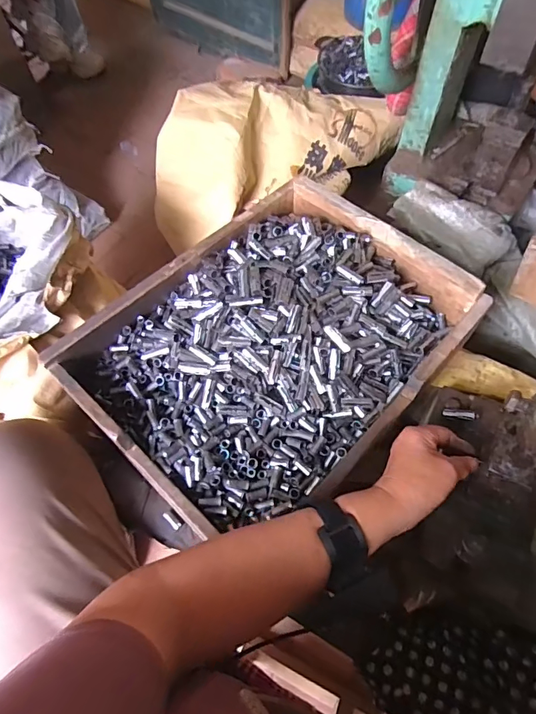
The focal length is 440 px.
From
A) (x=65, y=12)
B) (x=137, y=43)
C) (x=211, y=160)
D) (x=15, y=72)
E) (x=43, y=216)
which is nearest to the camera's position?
(x=43, y=216)

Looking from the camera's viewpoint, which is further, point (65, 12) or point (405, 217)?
point (65, 12)

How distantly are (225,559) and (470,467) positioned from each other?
0.26 meters

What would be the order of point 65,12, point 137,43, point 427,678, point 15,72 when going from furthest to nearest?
1. point 137,43
2. point 65,12
3. point 15,72
4. point 427,678

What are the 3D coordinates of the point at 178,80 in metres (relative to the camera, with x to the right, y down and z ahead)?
(-0.318, -0.980, 1.561)

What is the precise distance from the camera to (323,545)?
0.36 metres

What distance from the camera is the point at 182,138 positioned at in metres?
0.83

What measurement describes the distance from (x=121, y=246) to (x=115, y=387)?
806mm

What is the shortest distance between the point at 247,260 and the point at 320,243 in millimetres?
102

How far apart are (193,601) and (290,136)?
827 mm

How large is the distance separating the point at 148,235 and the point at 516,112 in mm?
963

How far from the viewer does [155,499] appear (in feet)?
1.73

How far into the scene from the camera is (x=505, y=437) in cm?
42.7

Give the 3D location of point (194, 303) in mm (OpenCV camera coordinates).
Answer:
(-97, -71, 579)

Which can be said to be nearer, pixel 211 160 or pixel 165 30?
pixel 211 160

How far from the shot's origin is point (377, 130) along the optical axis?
3.044 feet

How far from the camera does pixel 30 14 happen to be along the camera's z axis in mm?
1357

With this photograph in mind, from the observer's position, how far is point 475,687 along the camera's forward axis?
0.42 m

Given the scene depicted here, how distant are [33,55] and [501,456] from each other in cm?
191.0

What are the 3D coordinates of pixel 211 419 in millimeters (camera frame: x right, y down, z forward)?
(-69, 77, 542)

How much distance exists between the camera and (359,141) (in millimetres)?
930

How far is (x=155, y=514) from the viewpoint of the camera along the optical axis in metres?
0.52

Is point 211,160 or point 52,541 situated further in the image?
point 211,160
